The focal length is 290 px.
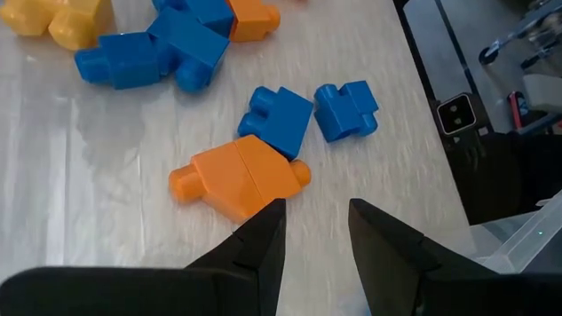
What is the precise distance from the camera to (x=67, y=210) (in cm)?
20.9

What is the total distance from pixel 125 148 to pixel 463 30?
2636 millimetres

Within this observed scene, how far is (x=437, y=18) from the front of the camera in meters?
2.11

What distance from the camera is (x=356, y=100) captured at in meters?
0.31

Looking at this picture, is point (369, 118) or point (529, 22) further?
point (529, 22)

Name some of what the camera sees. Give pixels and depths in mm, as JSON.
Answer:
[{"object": "orange block", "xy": [238, 177], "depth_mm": 233}]

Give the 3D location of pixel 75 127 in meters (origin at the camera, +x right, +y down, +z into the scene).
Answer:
(-0.164, -0.025, 0.230)

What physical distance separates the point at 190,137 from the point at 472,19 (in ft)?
9.18

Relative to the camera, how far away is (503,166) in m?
0.68

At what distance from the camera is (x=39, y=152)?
0.21m

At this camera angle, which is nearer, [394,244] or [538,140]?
[394,244]

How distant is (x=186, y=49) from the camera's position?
0.26 metres

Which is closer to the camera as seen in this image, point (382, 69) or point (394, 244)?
point (394, 244)

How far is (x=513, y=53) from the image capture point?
2.31 metres

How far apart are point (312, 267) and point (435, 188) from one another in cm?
19.9

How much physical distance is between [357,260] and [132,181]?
0.662 ft

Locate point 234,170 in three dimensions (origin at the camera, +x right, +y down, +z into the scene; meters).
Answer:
(-0.037, 0.010, 0.234)

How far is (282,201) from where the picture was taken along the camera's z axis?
102mm
